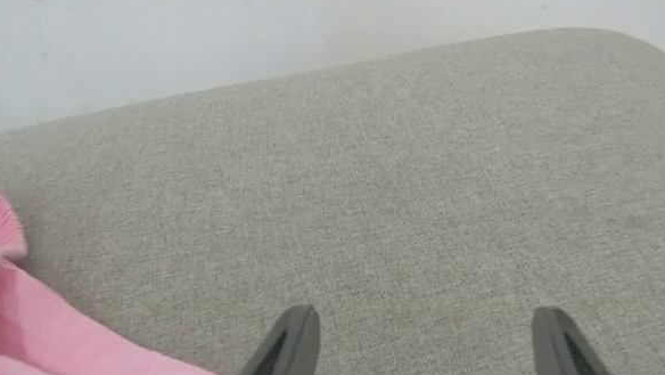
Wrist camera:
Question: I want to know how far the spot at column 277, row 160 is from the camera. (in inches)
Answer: 11.6 in

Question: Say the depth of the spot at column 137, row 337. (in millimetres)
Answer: 208 mm

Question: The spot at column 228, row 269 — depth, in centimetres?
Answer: 23.1 cm

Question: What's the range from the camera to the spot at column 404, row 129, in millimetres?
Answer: 305 mm

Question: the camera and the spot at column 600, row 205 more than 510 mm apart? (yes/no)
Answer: no

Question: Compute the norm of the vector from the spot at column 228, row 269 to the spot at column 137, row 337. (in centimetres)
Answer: 4.2 cm

